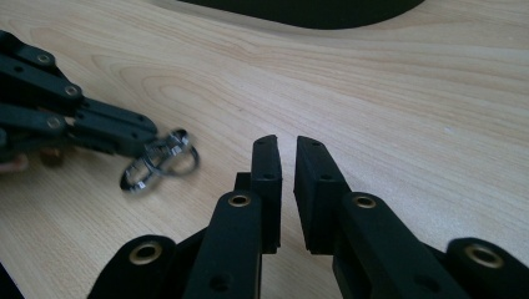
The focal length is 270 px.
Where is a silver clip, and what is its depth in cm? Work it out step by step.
Position in the image: (149, 167)
Edges: (120, 184), (192, 146)
Size in the image = √((192 − 120)² + (184 − 146)²) = 81 px
Actual size ≈ 4.6 cm
Distance from the camera = focal length × actual size ÷ size in the image = 270 × 4.6 ÷ 81 = 15.3 cm
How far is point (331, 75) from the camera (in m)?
0.170
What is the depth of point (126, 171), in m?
0.158
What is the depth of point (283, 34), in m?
0.200
